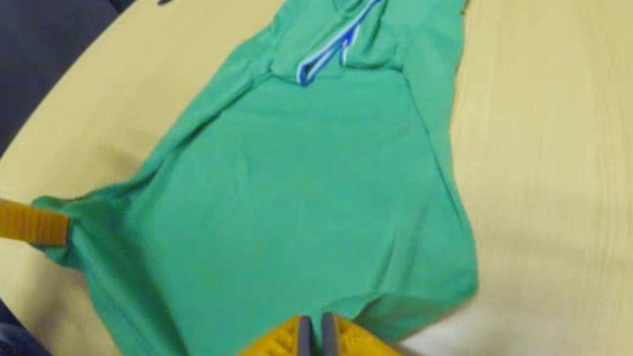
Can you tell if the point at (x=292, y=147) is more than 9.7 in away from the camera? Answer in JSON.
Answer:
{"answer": true}
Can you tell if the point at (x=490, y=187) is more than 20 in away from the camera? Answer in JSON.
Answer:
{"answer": false}
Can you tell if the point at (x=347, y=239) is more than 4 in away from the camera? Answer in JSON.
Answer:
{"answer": true}
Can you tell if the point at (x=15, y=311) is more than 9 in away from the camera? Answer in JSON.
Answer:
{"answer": true}
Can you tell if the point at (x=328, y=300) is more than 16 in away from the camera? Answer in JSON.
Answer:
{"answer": false}
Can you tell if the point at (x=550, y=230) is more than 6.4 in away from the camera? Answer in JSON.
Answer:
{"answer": true}
